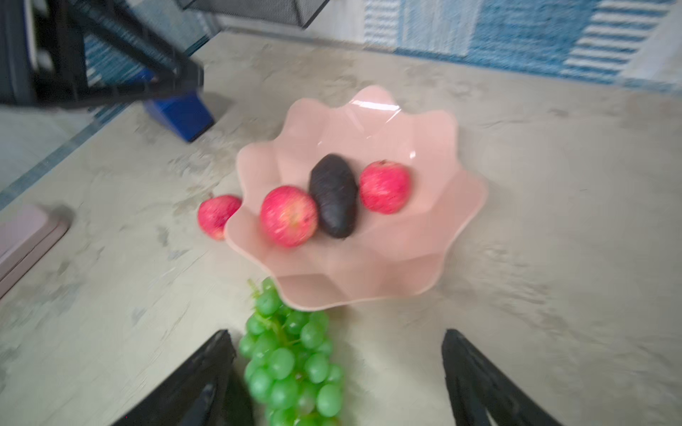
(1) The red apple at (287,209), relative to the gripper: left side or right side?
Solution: left
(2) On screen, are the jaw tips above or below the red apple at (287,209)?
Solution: below
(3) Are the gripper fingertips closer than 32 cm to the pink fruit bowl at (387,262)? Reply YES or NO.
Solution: YES
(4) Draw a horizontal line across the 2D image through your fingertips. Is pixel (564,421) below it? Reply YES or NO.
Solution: YES
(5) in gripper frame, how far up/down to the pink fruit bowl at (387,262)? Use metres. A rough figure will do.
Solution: 0.06 m down
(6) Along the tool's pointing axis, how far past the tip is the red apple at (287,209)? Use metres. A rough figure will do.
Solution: 0.14 m
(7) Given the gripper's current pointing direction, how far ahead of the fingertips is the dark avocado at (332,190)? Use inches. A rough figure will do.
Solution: 6 in
